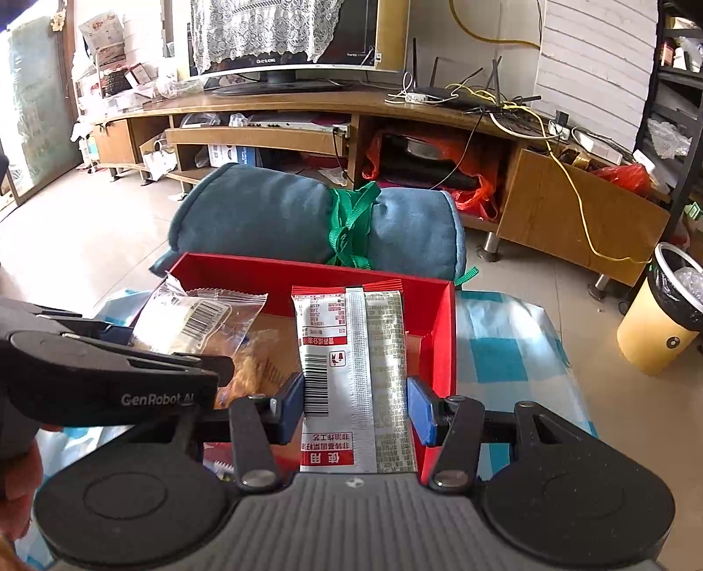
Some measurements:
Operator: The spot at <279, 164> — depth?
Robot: 1005 millimetres
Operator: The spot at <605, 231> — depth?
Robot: 595 millimetres
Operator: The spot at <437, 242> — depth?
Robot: 371 millimetres
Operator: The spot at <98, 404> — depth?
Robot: 70 millimetres
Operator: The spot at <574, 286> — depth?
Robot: 834 millimetres
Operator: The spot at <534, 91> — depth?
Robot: 740 millimetres
